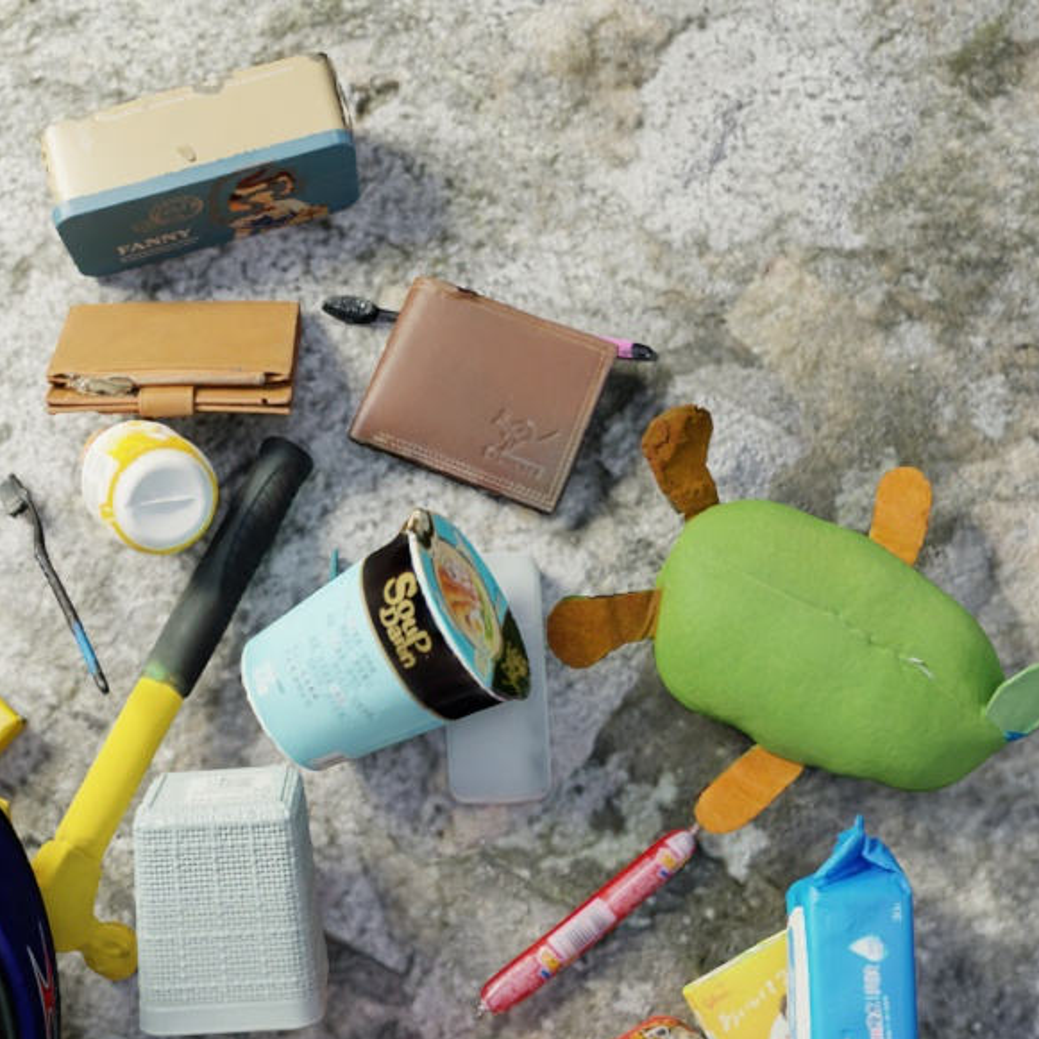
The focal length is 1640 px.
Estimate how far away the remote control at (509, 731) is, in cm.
88.2
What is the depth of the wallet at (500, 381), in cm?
89.9
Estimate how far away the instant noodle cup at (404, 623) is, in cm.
83.8
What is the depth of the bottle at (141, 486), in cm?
86.7
